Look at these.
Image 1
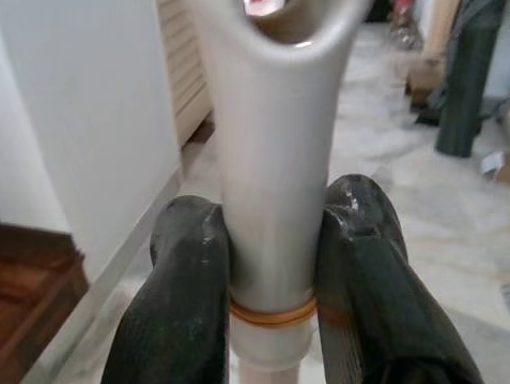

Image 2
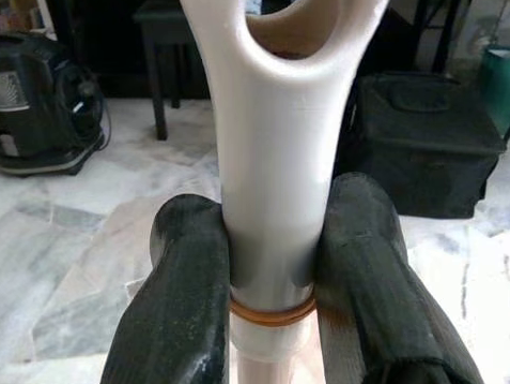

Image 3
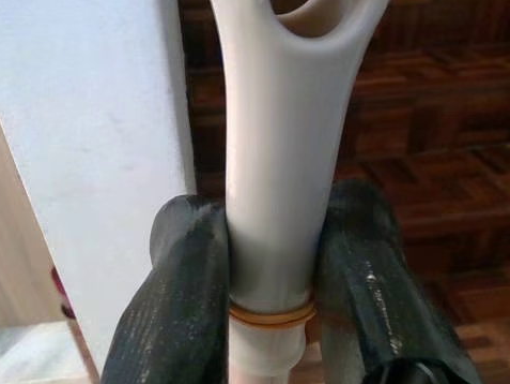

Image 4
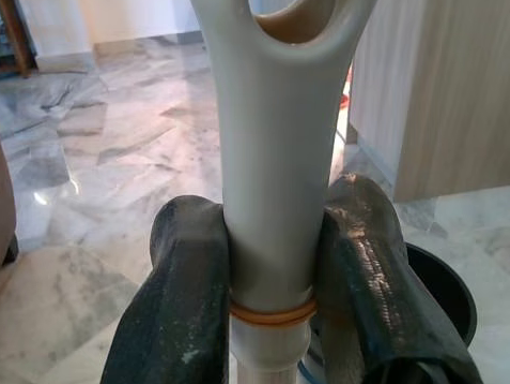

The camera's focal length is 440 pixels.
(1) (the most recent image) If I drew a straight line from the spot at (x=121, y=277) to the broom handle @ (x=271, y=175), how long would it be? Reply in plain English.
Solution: approx 115.0 centimeters
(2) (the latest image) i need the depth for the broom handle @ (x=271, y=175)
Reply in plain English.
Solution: Roughly 7.4 centimeters from the viewpoint.
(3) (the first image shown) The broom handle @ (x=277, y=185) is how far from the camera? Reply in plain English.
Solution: I'd say 7.5 centimeters.
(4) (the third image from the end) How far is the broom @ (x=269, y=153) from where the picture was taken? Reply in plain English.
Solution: 6.9 centimeters or so.
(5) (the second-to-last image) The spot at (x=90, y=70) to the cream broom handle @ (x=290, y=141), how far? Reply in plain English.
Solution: Somewhere around 28.0 centimeters.
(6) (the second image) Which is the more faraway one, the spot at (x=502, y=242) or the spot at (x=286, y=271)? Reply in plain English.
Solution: The spot at (x=502, y=242) is further.
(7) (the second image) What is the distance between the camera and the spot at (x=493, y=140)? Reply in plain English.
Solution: 110.8 centimeters, roughly.
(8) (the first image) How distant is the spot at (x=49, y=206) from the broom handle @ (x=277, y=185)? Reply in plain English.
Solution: I'd say 93.5 centimeters.
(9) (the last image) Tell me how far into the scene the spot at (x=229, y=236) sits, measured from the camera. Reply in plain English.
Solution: About 8.8 centimeters from the camera.
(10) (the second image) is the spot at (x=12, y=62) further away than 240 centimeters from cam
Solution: no
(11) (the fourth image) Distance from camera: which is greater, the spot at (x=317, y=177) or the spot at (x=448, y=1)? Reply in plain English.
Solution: The spot at (x=448, y=1) is the farther one.
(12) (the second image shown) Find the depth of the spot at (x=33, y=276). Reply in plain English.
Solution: It's roughly 102.4 centimeters from the lens.
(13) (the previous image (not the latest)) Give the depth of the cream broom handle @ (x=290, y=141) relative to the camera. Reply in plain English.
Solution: Estimated at 7.1 centimeters.
